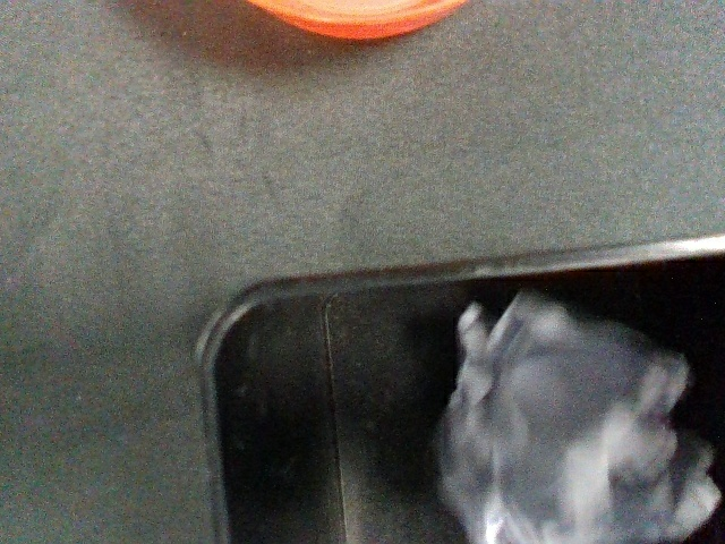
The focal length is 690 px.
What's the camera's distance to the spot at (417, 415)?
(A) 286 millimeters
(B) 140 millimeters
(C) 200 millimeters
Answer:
C
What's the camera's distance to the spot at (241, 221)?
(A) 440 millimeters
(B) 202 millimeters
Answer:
B
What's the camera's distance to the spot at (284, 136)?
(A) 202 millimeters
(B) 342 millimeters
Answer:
A
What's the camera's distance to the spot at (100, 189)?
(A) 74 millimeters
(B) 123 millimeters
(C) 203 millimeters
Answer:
C
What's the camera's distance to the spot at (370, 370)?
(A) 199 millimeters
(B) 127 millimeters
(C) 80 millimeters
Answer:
A
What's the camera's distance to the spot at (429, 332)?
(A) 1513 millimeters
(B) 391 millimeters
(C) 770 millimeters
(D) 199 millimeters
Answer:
D
